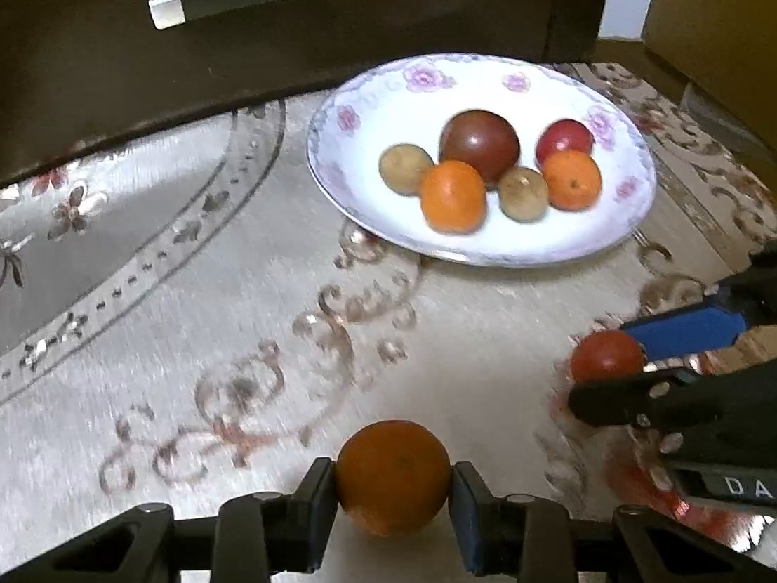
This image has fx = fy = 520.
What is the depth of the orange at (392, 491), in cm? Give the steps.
Actual size ≈ 3.2 cm
Edge pixels: (392, 420), (392, 534)
Apparent size = 534 − 420 = 114 px
Distance = focal length × actual size ÷ apparent size = 520 × 3.2 ÷ 114 = 14.6 cm
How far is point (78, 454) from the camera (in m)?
0.190
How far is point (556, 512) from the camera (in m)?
0.095
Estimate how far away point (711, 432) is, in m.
0.108
